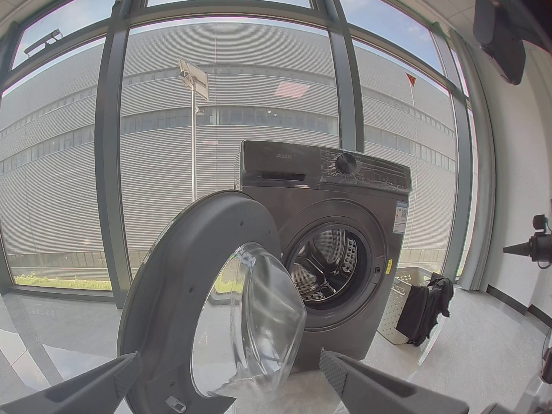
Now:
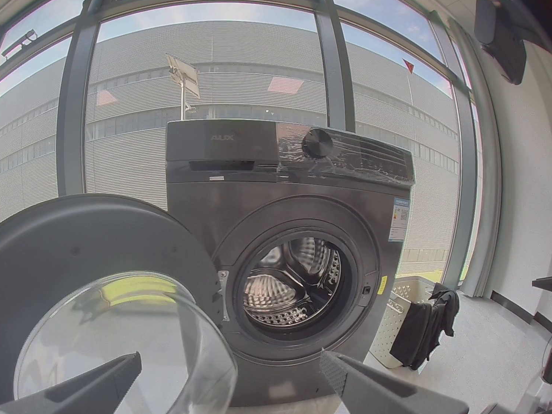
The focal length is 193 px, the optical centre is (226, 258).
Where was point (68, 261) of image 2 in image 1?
[234, 230]
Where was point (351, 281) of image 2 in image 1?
[366, 263]
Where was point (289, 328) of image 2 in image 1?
[314, 303]
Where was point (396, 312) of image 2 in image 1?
[399, 294]
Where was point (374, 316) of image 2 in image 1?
[382, 295]
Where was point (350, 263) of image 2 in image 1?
[365, 248]
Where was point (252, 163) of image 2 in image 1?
[303, 176]
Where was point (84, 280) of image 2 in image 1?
[238, 244]
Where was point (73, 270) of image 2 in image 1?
[235, 237]
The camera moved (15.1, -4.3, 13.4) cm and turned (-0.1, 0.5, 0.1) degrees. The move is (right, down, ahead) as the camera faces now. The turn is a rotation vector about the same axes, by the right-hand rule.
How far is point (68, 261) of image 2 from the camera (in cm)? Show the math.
Same point in image 1: (234, 230)
Lens distortion: too large to triangulate
Estimated depth ≈ 14.3 cm
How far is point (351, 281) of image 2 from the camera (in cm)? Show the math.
Same point in image 1: (366, 263)
Lens distortion: too large to triangulate
Estimated depth ≈ 43.3 cm
